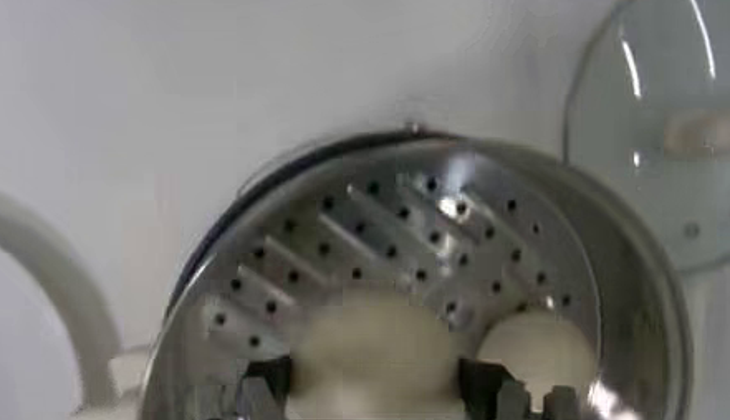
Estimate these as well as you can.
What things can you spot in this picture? Metal steamer, pale buns, glass lid, gripper fingers
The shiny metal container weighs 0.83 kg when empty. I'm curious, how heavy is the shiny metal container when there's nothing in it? It weighs 0.83 kg when empty.
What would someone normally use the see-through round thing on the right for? It is normally used to cover a pot while food cooks.
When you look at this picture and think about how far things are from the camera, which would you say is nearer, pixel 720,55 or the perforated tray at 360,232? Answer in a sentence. Of the two, pixel 720,55 and the perforated tray at 360,232, the one nearest the camera is the perforated tray at 360,232.
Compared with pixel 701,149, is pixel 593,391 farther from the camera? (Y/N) N
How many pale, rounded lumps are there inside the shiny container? Two
